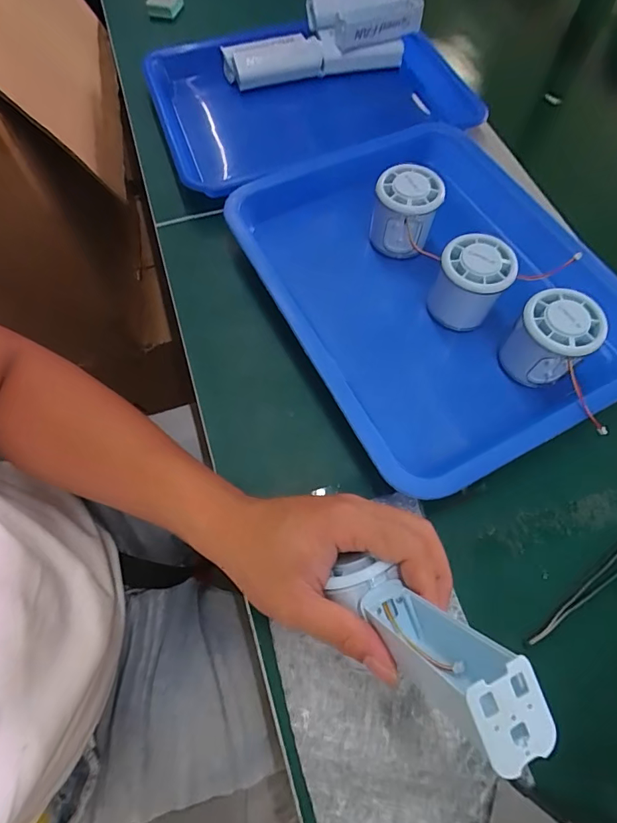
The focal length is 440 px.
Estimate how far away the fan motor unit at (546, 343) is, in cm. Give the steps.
Opposite edges: (503, 370), (594, 301)
True span: about 8.8 cm
Span in pixels = sqrt((594 - 503)^2 + (370 - 301)^2) = 114 px
Depth = focal length * true span / span in pixels = 440 * 8.8 / 114 = 34.0 cm
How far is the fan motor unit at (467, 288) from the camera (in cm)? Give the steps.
Opposite edges: (499, 239), (435, 321)
True span: about 8.7 cm
Span in pixels = sqrt((499 - 435)^2 + (321 - 239)^2) = 104 px
Depth = focal length * true span / span in pixels = 440 * 8.7 / 104 = 36.8 cm
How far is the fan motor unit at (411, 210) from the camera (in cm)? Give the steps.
Opposite edges: (406, 163), (406, 259)
True span: about 8.6 cm
Span in pixels = 259 - 163 = 96 px
Depth = focal length * true span / span in pixels = 440 * 8.6 / 96 = 39.4 cm
